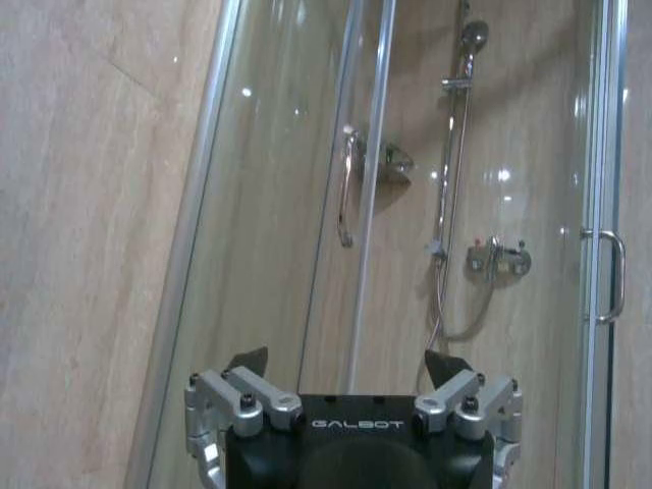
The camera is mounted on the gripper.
1. How far is pixel (33, 253) from where the picture was taken in centimeters? Use a full sentence.
In camera coordinates, pixel (33, 253) has a depth of 48.4 centimetres.
2. I need to know which is nearer the camera, pixel (187, 302) or pixel (634, 338). Use a full sentence.
Of pixel (634, 338) and pixel (187, 302), the one nearer the lens is pixel (187, 302).
3. Could you tell me how far apart pixel (187, 302) and pixel (91, 310) really are in centimeters? Use a full sentence.
The real-world distance between pixel (187, 302) and pixel (91, 310) is approximately 15.6 centimetres.
4. Estimate how far from the lens pixel (359, 164) is. Give it in centimeters. Use a full sentence.
The distance between the lens and pixel (359, 164) is 52.7 centimetres.
5. distance pixel (634, 338) and pixel (250, 74)
Give it in centimeters. Use a full sentence.
The distance of pixel (634, 338) from pixel (250, 74) is about 107.4 centimetres.
6. Which one is less deep in the scene, pixel (250, 74) or pixel (103, 330)? Use a full sentence.
Between pixel (250, 74) and pixel (103, 330), the one more in the foreground is pixel (103, 330).
